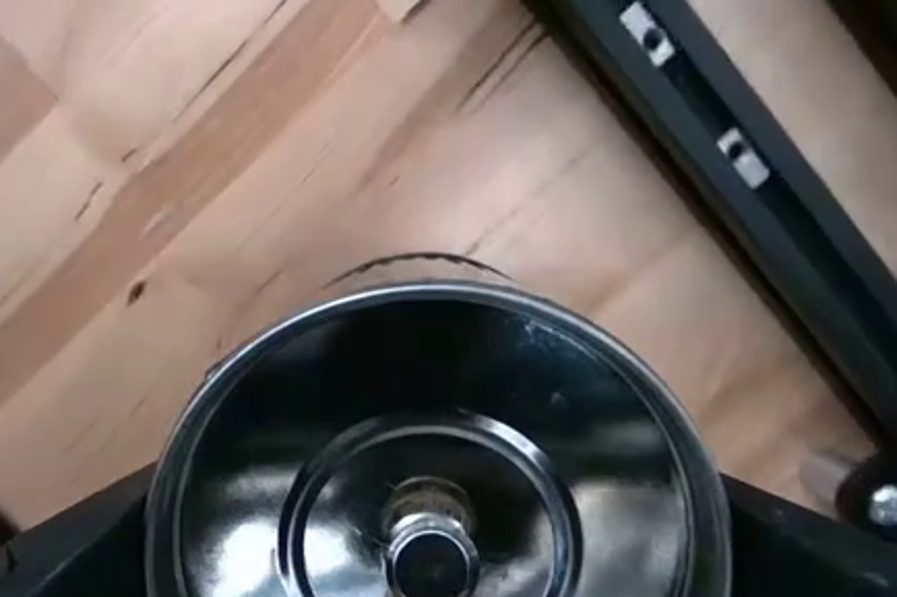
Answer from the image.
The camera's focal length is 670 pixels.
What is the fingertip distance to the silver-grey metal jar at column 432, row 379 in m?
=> I estimate 0.031 m.
